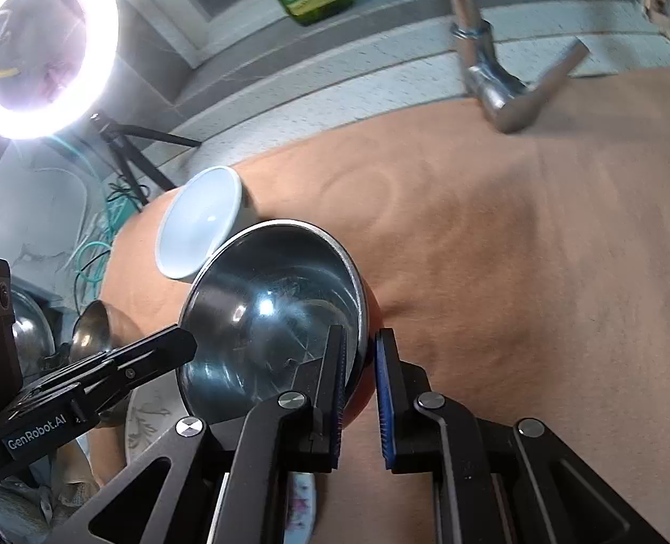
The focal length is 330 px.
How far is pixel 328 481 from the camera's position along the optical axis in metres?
0.198

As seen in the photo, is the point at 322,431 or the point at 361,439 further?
the point at 361,439

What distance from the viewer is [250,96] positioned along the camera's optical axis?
424 millimetres

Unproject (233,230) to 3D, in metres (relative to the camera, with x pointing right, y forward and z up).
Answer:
(-0.078, 0.242, 0.031)

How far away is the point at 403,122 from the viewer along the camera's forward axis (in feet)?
0.897

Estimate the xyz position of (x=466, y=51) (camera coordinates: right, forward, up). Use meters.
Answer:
(0.104, 0.207, 0.178)

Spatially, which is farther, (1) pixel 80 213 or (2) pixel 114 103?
(1) pixel 80 213

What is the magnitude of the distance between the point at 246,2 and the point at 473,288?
1.733ft

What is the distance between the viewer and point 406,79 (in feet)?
1.129

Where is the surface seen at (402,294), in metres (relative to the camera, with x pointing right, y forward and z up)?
(0.046, 0.221, -0.016)

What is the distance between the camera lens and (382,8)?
0.974 feet

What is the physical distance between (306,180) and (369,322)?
0.215 meters

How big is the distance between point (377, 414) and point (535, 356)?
4.24 inches

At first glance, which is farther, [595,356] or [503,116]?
[503,116]

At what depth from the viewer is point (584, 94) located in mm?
191

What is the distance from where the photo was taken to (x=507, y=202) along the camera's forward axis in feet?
0.672

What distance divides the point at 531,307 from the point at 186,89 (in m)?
0.570

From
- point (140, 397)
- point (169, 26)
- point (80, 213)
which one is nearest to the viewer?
point (140, 397)

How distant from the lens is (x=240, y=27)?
417 millimetres

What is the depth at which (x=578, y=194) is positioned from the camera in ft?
0.589

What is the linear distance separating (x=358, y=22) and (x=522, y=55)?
0.204m

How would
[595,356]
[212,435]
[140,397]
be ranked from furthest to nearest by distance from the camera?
[140,397] > [595,356] > [212,435]

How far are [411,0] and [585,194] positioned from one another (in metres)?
0.300
